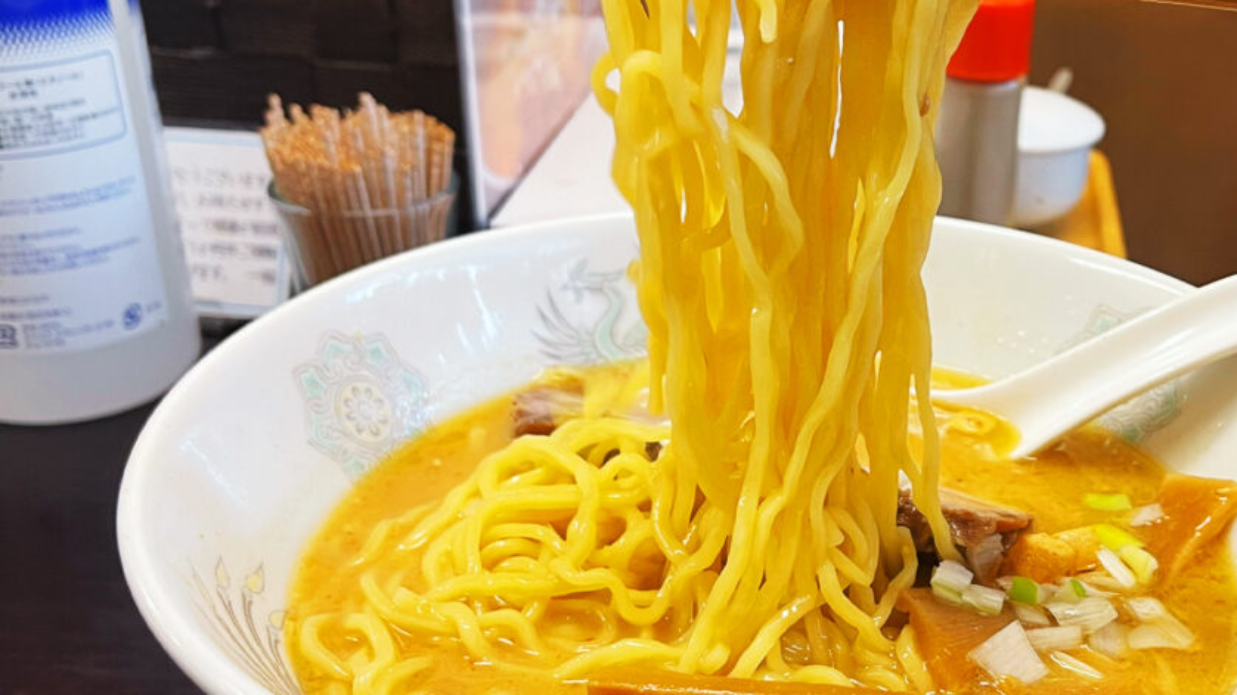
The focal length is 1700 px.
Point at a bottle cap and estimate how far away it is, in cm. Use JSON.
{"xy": [997, 27], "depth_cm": 44.8}
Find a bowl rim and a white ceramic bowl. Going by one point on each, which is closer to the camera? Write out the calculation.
Bowl rim: pixel (226, 675), depth ≈ 27.6 cm
White ceramic bowl: pixel (1053, 155), depth ≈ 47.7 cm
Depths: 27.6 < 47.7
Answer: bowl rim
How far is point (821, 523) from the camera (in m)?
0.319
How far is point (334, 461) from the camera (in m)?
0.358
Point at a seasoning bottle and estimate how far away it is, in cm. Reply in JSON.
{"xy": [988, 101], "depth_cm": 45.3}
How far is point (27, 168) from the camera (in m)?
0.372
